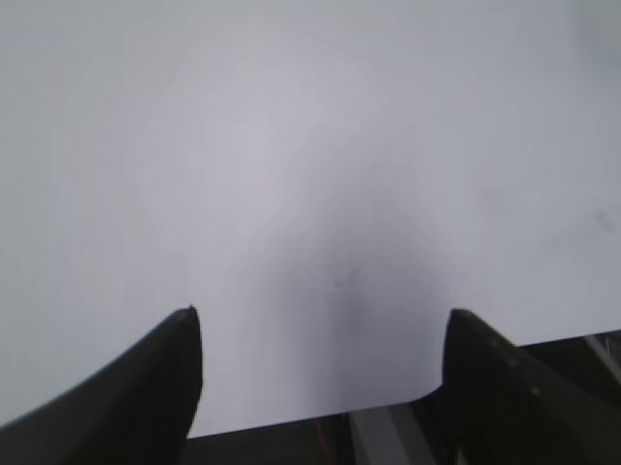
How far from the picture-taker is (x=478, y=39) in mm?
298

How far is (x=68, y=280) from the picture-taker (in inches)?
12.47

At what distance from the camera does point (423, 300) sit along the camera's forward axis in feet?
1.016

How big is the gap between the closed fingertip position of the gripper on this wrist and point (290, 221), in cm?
19.3

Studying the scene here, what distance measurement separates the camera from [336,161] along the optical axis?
307 millimetres

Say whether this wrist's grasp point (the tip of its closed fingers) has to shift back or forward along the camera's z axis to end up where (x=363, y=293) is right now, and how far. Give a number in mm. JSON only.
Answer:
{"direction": "forward", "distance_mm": 191}

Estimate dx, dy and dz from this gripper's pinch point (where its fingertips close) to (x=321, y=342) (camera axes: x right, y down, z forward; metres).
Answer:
(0.003, 0.049, 0.193)

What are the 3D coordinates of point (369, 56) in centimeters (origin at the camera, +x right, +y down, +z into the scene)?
(3.5, -10.2, 30.2)

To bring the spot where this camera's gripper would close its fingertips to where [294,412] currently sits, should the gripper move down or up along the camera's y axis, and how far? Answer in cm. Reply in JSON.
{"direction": "down", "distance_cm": 9.5}

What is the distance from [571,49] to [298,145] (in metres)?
0.178

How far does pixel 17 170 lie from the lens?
0.315m

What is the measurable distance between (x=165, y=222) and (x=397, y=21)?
196 mm

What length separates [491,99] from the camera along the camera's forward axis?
0.301m

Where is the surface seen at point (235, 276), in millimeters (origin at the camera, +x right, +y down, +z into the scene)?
(-51, 38, 313)

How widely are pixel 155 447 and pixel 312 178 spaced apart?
0.230 metres

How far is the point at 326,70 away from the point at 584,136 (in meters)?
0.167

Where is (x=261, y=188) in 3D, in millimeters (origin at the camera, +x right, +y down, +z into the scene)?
(-34, -20, 310)

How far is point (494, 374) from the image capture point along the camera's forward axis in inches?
3.55

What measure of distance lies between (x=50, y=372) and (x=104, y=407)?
291mm

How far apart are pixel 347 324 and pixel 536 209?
0.140m

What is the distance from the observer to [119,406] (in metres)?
0.076

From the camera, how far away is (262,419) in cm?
31.6
